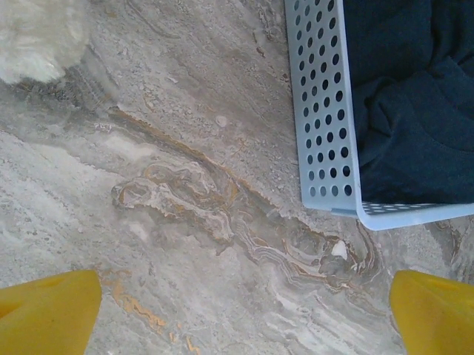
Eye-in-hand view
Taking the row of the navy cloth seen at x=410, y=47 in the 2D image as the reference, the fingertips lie below it.
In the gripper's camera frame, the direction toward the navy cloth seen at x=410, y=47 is up.
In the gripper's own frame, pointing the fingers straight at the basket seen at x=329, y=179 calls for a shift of 71 mm to the right and 33 mm down.
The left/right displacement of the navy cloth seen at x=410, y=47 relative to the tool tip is 138 mm to the right.
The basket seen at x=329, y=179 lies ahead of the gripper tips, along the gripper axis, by 148 mm.
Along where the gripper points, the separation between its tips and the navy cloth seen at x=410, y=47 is 195 mm.
